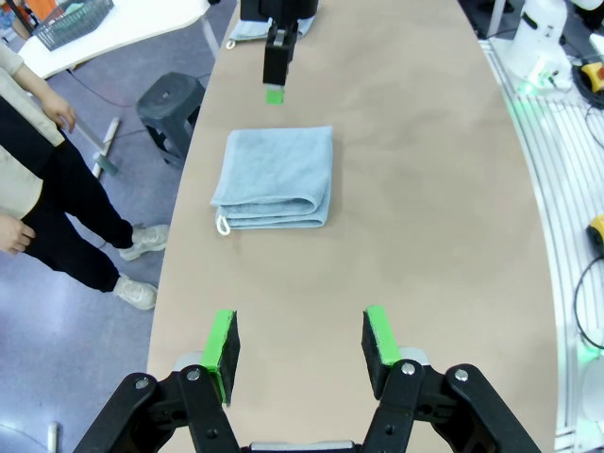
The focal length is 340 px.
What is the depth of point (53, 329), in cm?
148.3
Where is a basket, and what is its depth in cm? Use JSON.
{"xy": [61, 27], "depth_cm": 87.4}
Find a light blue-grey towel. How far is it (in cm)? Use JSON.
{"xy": [276, 176], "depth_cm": 52.9}
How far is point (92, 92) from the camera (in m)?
2.199
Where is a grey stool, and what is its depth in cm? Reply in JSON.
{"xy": [168, 108], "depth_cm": 130.7}
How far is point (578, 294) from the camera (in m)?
0.503
